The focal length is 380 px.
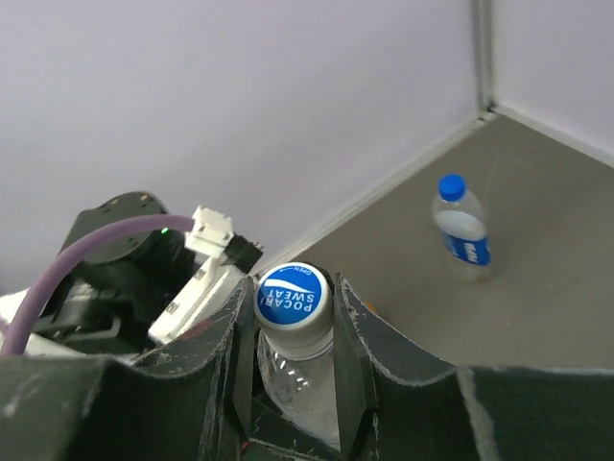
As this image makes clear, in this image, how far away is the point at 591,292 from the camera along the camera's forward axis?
536mm

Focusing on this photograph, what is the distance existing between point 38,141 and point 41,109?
0.048 meters

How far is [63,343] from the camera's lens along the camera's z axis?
27.8cm

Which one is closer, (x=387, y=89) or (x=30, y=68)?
(x=30, y=68)

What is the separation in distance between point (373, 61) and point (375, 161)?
217mm

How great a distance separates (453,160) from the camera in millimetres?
779

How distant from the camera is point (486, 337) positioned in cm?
55.5

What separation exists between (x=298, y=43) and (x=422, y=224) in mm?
388

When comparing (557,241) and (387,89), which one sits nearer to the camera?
(557,241)

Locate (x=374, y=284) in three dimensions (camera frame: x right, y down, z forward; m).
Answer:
(0.122, 0.092, 0.681)

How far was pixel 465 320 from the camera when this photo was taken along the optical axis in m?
0.581

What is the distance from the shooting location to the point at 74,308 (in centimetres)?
27.7

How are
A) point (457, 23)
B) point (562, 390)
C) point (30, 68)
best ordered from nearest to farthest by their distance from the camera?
point (562, 390), point (30, 68), point (457, 23)

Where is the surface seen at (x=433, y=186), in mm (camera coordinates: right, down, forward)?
(255, -95, 760)

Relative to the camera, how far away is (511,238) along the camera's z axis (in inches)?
24.81

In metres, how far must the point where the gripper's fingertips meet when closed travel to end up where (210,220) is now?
0.060

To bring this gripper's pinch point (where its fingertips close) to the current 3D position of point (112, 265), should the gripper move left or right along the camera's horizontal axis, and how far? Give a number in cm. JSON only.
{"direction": "left", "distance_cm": 11.0}

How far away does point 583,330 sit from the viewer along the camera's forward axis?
0.512 m

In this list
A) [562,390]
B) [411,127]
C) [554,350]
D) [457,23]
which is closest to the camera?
[562,390]

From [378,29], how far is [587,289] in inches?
20.93

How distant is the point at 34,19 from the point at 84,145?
0.166m

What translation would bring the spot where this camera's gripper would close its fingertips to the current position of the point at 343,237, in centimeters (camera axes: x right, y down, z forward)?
(7.9, -1.2, 62.2)

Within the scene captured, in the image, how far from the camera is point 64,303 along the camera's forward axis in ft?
0.933

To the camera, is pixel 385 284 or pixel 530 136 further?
pixel 530 136

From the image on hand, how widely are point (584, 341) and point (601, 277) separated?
106 millimetres

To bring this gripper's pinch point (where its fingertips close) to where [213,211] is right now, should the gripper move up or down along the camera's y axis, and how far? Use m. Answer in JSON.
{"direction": "up", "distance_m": 0.031}

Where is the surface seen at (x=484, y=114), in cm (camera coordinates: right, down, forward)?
(40.5, -27.0, 84.8)
